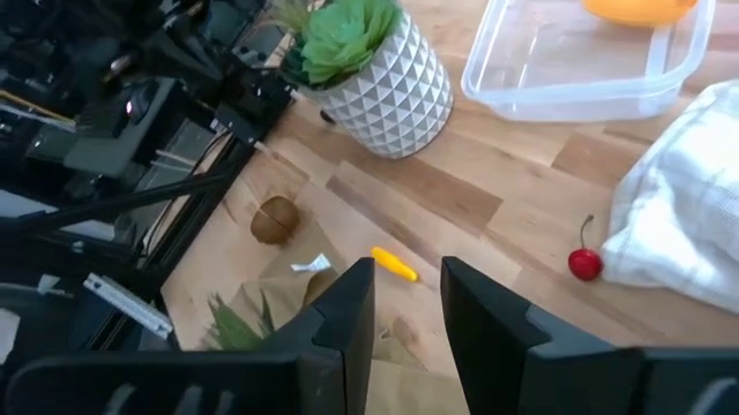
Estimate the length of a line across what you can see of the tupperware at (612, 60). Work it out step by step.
Physical size ~ 16.7 cm
Edges: (468, 60), (701, 60)
Size in the image = 701 - 468 = 233 px
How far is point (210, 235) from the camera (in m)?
0.61
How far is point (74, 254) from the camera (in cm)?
55.2
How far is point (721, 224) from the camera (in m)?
0.21
